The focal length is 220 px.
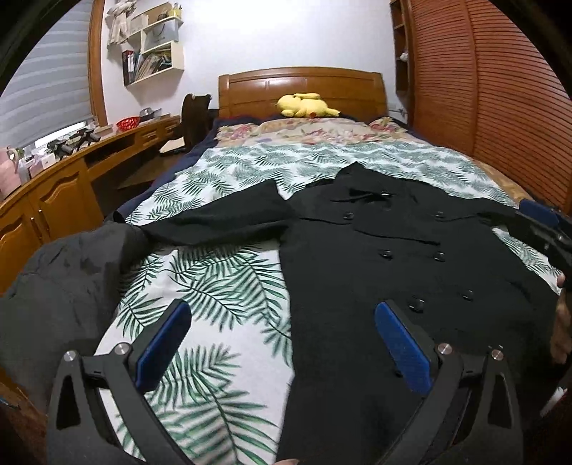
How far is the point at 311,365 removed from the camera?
0.168 meters

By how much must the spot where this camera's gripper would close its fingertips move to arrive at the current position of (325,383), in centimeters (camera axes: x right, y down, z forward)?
(3.4, 8.4, 1.9)

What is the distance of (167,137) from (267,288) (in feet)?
5.884

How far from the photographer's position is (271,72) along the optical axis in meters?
1.481

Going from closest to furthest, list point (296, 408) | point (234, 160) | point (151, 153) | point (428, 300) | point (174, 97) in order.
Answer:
point (296, 408) → point (428, 300) → point (234, 160) → point (151, 153) → point (174, 97)

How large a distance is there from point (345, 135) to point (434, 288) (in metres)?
1.200

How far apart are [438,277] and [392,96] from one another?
2104 mm

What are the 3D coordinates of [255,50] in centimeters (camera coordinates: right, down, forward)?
(-25.9, -163.2, 138.1)

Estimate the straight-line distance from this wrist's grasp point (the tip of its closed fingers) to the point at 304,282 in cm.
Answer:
13.2

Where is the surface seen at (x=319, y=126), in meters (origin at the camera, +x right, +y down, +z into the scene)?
(0.229, -0.746, 1.327)

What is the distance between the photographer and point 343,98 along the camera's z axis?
154.3 cm

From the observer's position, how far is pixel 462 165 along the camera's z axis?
1.941ft

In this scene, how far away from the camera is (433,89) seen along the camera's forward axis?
98.0 centimetres

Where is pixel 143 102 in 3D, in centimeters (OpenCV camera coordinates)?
(-141.1, -135.0, 153.9)

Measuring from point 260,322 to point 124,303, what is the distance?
0.651ft

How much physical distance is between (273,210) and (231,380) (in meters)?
0.261

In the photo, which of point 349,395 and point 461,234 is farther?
point 461,234

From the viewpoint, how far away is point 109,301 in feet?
0.755

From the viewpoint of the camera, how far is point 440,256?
288mm

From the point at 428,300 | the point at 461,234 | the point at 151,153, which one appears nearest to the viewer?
the point at 428,300

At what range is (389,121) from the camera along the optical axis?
1413 mm

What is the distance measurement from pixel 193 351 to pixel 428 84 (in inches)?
71.89

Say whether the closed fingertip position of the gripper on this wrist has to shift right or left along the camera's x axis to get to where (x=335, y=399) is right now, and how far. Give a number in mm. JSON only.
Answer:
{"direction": "right", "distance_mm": 40}

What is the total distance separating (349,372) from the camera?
157 mm

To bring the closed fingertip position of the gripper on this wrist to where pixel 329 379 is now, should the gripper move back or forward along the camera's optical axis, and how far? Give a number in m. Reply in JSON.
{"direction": "forward", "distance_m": 0.022}

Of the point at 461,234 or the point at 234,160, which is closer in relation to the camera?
the point at 461,234
